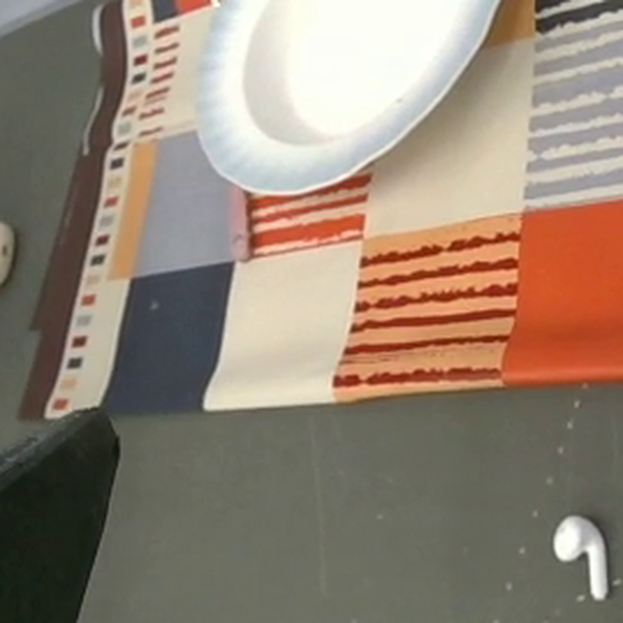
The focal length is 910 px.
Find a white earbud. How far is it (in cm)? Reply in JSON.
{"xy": [577, 538], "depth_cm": 34.3}
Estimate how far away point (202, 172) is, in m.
0.564
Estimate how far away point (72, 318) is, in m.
0.592
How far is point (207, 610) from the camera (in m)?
0.448
